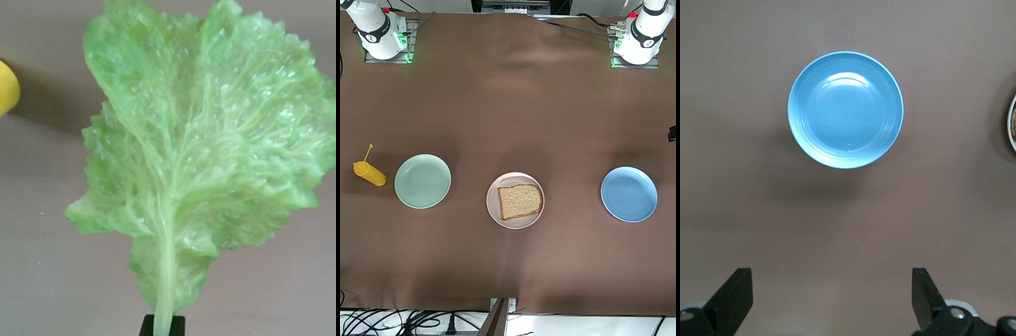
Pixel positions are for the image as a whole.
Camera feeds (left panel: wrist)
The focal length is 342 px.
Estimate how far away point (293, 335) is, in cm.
48.5
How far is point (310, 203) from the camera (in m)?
0.137
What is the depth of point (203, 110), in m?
0.123
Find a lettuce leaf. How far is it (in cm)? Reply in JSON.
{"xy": [208, 149], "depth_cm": 12.8}
